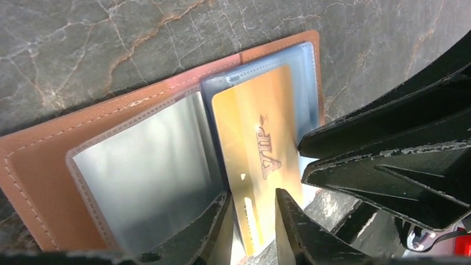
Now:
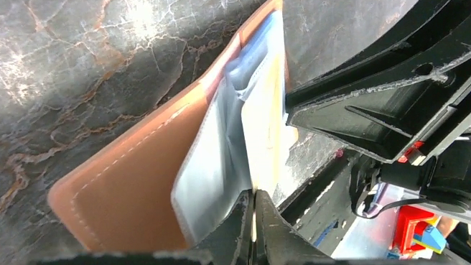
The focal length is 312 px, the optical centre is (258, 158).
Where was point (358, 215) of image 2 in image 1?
[408, 248]
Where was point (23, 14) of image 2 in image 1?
[32, 91]
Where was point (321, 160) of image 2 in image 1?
hidden
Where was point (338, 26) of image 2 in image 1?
[366, 53]
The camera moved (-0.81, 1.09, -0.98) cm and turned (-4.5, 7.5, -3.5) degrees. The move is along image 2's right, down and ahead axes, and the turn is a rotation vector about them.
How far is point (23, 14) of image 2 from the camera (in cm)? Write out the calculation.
In image 1: (32, 91)
Lens distortion: small
With the camera's turn undone = (32, 91) rotated by (4.5, -7.5, 3.5) degrees = (-38, 38)
Parallax in x = -38 - 23 = -61 px
Pixels from centre = -38 - 258 = -296 px
Depth = (focal length · move right - pixels from centre · move ahead) / parallax = (312 · (-0.81) - (-296) · (-0.98)) / (-61) = (-252.72 - 290.08) / (-61) = -542.8 / (-61) = 8.9 cm
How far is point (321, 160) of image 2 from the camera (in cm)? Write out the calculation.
In image 1: hidden, so can't triangulate
Depth ≈ 29.9 cm
